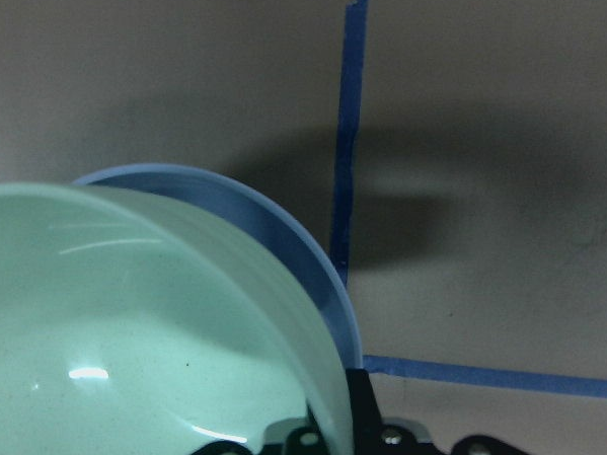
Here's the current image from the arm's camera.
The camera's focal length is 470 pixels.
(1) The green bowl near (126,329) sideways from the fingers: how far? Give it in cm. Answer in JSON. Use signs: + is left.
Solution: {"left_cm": 8.2}
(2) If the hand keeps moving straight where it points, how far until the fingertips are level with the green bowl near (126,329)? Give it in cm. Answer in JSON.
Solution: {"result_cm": 2.9}
